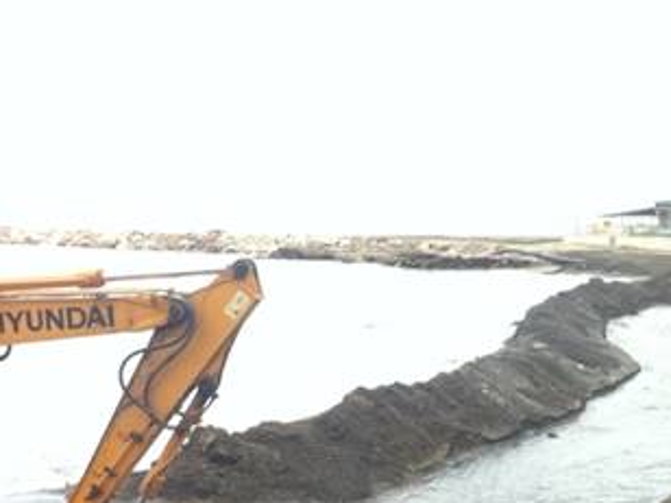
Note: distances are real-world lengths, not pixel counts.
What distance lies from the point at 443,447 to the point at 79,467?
603 centimetres

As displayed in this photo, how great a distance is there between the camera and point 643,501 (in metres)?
17.3

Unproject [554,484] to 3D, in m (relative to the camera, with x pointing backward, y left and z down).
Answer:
(-18.77, -3.33, 3.54)

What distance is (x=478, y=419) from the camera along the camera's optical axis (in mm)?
22740

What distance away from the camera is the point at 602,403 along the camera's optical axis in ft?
91.4

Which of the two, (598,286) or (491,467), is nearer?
(491,467)

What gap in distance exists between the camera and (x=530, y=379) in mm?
27205

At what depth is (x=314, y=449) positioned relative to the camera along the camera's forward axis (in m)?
18.2

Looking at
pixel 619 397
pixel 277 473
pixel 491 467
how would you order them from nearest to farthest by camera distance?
pixel 277 473 < pixel 491 467 < pixel 619 397

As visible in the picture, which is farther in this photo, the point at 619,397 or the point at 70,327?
the point at 619,397

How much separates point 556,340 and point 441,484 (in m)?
15.3

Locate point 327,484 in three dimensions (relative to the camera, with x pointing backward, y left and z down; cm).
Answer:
(-1742, 11, 327)

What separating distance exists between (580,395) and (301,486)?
40.5 feet

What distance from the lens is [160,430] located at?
409 inches

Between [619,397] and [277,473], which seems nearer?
[277,473]

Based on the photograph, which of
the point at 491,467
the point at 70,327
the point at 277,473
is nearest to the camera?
the point at 70,327

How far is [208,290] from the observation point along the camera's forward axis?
10401mm

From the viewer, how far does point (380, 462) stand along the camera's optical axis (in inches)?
745

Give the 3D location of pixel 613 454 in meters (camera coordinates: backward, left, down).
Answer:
(-21.46, -4.82, 3.51)

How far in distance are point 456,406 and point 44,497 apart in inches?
326

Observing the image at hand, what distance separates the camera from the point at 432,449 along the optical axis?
20.5 metres

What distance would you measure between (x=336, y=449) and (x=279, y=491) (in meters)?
1.71

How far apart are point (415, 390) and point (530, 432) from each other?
9.72ft
